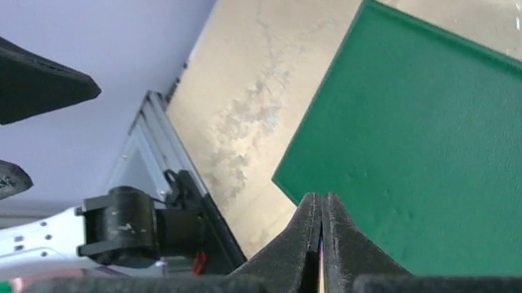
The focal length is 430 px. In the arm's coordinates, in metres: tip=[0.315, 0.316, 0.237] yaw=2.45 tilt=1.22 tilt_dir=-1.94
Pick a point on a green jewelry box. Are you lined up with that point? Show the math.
Green jewelry box: at (501, 174)
Spot straight below the gripper: (479, 216)
Error right in the picture ~ 0.015 m
Error up in the picture ~ 0.023 m
Picture right, in the arm's axes = (cos(yaw), sin(yaw)) = (cos(2.45), sin(2.45)) = (-0.770, 0.638)
Picture up, in the arm's axes = (-sin(yaw), cos(yaw)) = (-0.638, -0.770)
Move = error right * picture right + error up * picture up = 0.015 * (-0.770, 0.638) + 0.023 * (-0.638, -0.770) = (-0.026, -0.008) m
Target = tip + move = (0.315, 0.316) + (-0.026, -0.008) = (0.289, 0.308) m
Distance to move = sqrt((-0.026)**2 + (-0.008)**2) = 0.027 m
Lined up (within 0.02 m)? 0.027 >= 0.02, so no
